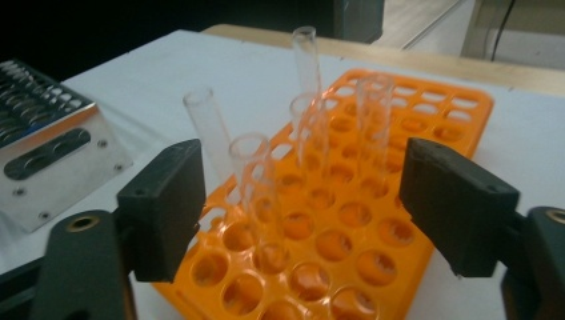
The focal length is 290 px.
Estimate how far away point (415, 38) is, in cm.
205.4
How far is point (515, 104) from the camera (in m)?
0.284
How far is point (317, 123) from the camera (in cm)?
13.0
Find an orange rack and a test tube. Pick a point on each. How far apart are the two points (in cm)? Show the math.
Orange rack: pixel (360, 250), depth ≈ 14.2 cm
Test tube: pixel (371, 128), depth ≈ 13.3 cm
Gap across the image ≈ 5.8 cm
Depth gap = 14.2 - 13.3 = 0.9 cm
Total distance = sqrt(gap across the image^2 + depth gap^2) = sqrt(5.8^2 + 0.9^2) = 5.9 cm
